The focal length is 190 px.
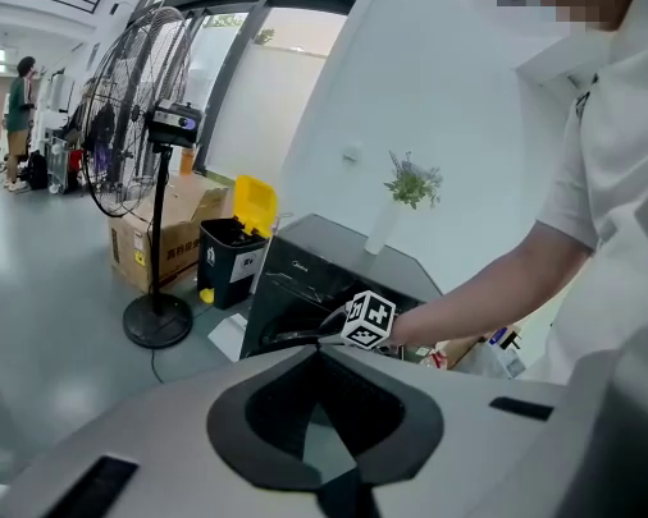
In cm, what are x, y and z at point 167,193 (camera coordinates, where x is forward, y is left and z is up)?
(111.5, 112.8, 46.8)

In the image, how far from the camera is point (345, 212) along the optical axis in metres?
1.19

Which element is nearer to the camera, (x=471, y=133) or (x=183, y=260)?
(x=471, y=133)

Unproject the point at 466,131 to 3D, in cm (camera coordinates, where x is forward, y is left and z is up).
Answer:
(88.5, -86.8, 76.6)

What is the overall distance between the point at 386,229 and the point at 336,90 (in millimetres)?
1003

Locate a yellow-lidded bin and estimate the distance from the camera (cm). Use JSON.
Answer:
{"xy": [234, 248], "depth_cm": 101.1}

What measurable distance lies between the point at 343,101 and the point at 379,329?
1278mm

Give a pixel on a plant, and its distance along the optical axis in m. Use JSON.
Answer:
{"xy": [410, 186], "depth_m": 0.591}

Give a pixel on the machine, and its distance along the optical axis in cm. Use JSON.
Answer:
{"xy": [318, 267], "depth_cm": 51.0}

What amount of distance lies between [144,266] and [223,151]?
1.17m

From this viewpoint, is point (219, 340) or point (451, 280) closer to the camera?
point (219, 340)

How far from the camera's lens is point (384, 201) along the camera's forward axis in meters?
1.12

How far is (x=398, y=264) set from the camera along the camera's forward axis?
73.5cm

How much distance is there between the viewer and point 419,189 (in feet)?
1.92

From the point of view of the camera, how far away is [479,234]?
107.0cm

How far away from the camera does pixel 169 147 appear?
1.814 ft

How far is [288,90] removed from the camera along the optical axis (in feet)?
3.79

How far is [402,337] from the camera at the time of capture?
0.34 metres

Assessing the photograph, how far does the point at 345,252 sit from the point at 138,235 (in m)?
1.11

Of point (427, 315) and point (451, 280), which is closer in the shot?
point (427, 315)
